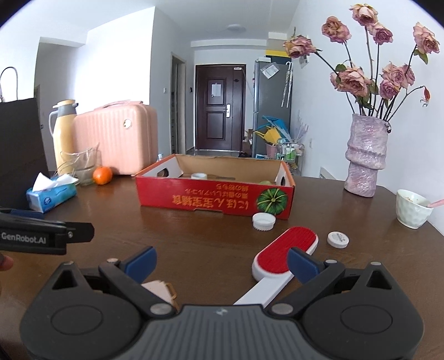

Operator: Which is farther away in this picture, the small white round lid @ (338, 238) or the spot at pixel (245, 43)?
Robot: The spot at pixel (245, 43)
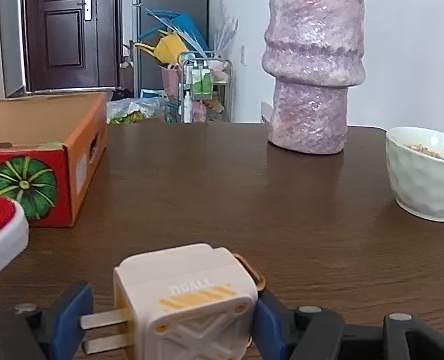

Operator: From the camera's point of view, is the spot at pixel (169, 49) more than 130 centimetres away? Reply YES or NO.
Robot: YES
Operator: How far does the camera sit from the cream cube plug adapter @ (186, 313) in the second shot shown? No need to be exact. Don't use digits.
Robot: Eleven centimetres
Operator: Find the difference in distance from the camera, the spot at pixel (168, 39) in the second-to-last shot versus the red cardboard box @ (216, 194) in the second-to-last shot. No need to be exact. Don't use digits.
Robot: Two hundred nineteen centimetres
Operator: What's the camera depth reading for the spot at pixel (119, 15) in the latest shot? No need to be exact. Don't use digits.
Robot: Four hundred twenty-nine centimetres
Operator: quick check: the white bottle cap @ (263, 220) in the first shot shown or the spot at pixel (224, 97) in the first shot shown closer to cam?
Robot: The white bottle cap @ (263, 220) in the first shot shown
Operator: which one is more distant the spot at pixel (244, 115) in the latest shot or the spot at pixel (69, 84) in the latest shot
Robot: The spot at pixel (69, 84) in the latest shot
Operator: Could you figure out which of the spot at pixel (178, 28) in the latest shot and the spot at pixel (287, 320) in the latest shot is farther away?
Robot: The spot at pixel (178, 28) in the latest shot
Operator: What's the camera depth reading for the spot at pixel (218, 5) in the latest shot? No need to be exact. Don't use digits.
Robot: Two hundred forty-six centimetres
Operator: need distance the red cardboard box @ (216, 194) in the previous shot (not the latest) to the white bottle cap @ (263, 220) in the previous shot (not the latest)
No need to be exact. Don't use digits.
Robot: Ten centimetres
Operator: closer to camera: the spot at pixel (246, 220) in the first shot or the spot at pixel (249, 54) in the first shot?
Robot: The spot at pixel (246, 220) in the first shot
